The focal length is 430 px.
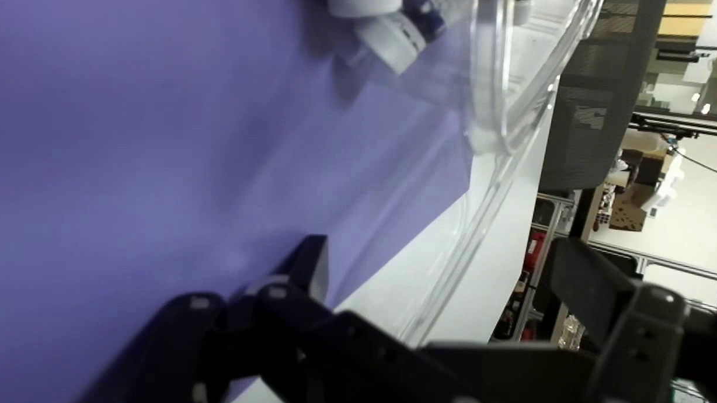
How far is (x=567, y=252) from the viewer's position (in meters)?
0.15

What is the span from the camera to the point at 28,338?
0.08 m

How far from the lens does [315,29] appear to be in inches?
5.17

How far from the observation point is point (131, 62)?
0.285ft

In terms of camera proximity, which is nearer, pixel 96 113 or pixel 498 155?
pixel 96 113

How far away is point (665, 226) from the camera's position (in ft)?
10.72

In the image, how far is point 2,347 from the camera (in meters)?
0.08

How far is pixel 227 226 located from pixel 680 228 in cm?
396.8

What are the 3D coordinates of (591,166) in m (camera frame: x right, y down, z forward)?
(0.394, -0.060, 0.720)

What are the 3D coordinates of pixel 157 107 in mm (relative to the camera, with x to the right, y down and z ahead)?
(-44, -20, 94)

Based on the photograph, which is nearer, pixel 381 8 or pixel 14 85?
pixel 14 85

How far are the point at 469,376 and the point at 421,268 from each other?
0.617ft

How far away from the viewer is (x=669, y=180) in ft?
10.49

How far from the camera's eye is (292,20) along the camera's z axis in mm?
122

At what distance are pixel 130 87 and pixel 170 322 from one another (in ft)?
0.17

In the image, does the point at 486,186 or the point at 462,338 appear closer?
the point at 486,186

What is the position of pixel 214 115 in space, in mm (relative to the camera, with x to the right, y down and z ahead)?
(-36, -21, 107)

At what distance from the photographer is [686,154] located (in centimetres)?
339.4

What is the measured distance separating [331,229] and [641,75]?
0.70 meters

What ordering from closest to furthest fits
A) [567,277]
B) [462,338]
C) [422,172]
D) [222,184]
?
[222,184], [567,277], [422,172], [462,338]

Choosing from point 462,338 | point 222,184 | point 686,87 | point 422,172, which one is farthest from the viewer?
point 686,87

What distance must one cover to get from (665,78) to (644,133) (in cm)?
371.3
